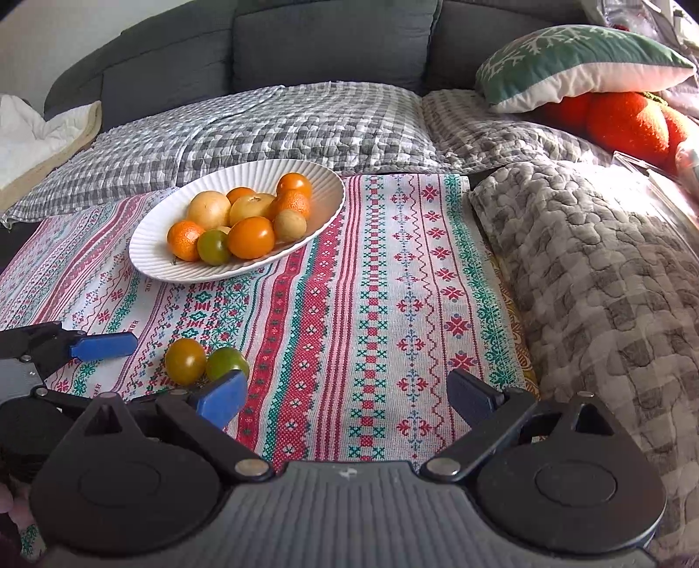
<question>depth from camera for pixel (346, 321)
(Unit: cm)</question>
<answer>about 22.1 cm</answer>
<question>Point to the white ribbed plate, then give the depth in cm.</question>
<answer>(149, 245), 26.5 cm</answer>
